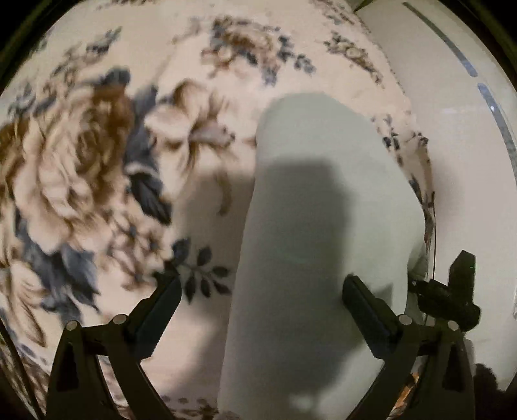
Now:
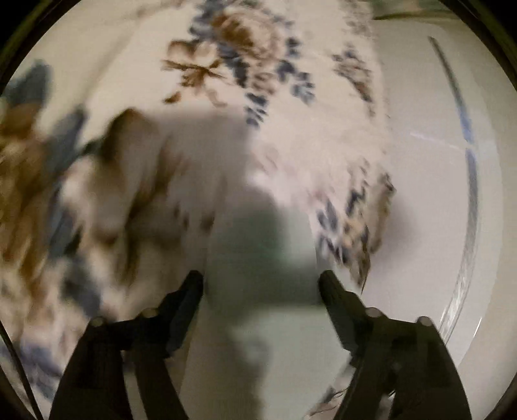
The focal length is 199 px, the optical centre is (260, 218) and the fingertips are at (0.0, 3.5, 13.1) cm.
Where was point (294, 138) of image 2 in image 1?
[306, 92]
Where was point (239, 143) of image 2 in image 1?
[263, 94]
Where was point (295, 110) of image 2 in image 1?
[300, 76]
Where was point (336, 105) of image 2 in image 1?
[338, 74]
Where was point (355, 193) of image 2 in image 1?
[387, 139]
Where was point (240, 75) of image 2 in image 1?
[252, 61]
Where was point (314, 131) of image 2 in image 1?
[322, 89]
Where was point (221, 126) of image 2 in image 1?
[247, 86]
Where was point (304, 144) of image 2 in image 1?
[316, 96]
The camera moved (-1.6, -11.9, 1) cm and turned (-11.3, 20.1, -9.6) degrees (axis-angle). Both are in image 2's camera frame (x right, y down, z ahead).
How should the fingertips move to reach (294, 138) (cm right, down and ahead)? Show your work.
Match in image 1: (306, 92)
Lens distortion: too large to triangulate
Depth by eye: about 18.3 cm
Right of the camera: about 3.4 cm
Down from the camera: about -7.9 cm
From the fingertips = (right, down, depth) - fingertips = (3.4, -7.9, 18.3) - (0.0, 3.5, 13.1) = (3.4, -11.4, 5.2) cm
Would the fingertips close on that exact spot? no
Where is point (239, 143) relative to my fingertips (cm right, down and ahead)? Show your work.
Match in image 1: (263, 94)
Lens distortion: too large to triangulate
Depth by eye: about 14.5 cm
Right of the camera: about -1.6 cm
Down from the camera: about -5.8 cm
From the fingertips = (right, down, depth) - fingertips = (-1.6, -5.8, 14.5) - (0.0, 3.5, 13.1) = (-1.6, -9.3, 1.4) cm
Would the fingertips close on that exact spot? no
